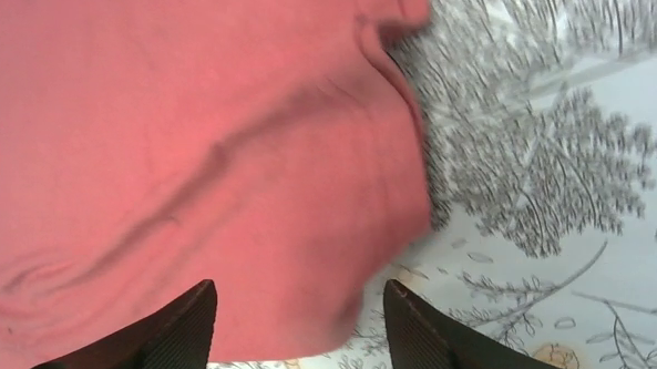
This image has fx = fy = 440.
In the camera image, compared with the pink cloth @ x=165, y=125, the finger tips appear lower.
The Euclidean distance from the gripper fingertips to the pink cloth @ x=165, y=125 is 122mm.
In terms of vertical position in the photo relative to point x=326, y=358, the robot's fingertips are further up.
